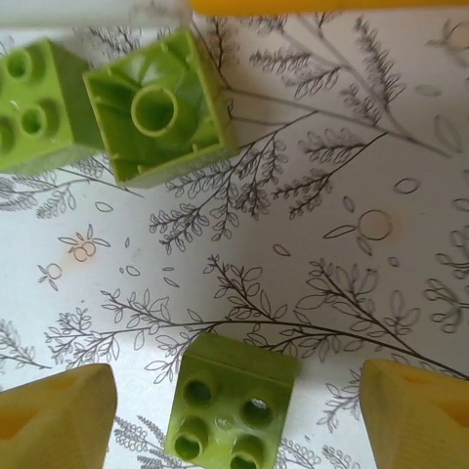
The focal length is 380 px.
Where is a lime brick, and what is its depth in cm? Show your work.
Position in the image: (235, 385)
Opposite edges: (176, 392), (284, 420)
Span in the image = sqrt((284 - 176)**2 + (420 - 392)**2) = 112 px
True span ~ 3.0 cm
Depth = focal length * true span / span in the image = 380 * 3.0 / 112 = 10.2 cm
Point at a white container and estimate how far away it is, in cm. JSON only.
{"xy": [31, 19], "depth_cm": 9.7}
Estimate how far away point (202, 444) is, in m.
0.102
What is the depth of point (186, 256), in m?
0.123
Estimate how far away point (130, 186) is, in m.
0.107
